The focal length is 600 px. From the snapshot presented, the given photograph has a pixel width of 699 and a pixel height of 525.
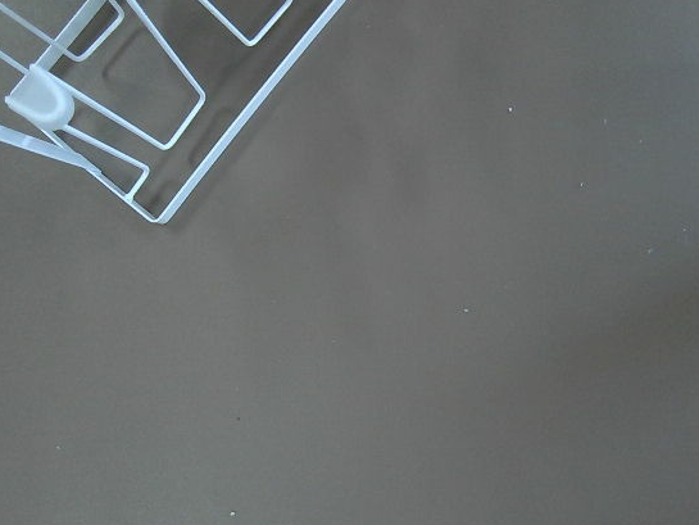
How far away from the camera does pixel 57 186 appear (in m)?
0.404

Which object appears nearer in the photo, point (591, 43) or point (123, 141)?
point (591, 43)

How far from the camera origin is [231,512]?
0.395 meters

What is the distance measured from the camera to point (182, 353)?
0.398 m

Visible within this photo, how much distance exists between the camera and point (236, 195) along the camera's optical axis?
395 millimetres

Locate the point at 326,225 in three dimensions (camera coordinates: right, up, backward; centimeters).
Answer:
(-1.5, 2.4, -39.0)

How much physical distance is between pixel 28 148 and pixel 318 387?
0.220 metres

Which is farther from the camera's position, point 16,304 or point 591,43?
point 16,304

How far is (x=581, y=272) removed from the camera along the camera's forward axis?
0.376 m

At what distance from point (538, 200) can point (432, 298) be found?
9.2 centimetres

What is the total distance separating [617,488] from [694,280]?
0.140 metres

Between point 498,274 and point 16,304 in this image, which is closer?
point 498,274

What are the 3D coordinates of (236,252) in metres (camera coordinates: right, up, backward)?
(-0.074, 0.007, -0.395)

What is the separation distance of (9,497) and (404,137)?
357 millimetres

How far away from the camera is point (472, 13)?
382mm

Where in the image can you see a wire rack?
(146,87)

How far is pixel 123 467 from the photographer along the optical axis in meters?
0.401

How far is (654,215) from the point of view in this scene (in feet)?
1.223
